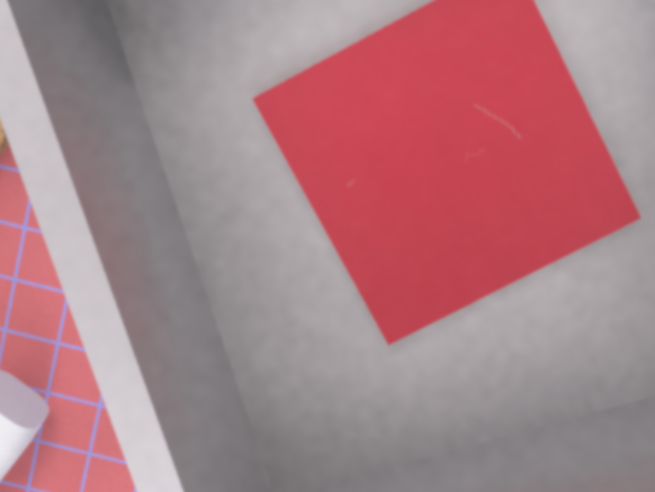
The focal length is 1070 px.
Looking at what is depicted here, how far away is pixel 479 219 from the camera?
7.13 inches

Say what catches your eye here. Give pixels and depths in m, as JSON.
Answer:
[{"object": "tray", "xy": [543, 386], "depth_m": 0.191}, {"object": "tile", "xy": [448, 154], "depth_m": 0.179}]

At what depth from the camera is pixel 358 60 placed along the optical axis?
0.580ft

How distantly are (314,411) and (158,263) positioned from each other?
4.5 cm

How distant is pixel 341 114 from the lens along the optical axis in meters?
0.179

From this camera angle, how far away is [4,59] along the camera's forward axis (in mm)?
138

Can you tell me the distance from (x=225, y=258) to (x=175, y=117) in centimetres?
2.6

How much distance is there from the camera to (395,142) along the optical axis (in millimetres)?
179

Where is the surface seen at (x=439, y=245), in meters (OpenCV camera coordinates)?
(0.019, 0.000, 0.183)

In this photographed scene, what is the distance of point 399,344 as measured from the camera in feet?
0.626

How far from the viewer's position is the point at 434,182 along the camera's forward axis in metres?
0.180

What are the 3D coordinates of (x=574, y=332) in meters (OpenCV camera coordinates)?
(0.044, 0.015, 0.188)

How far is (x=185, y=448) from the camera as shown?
15.5cm
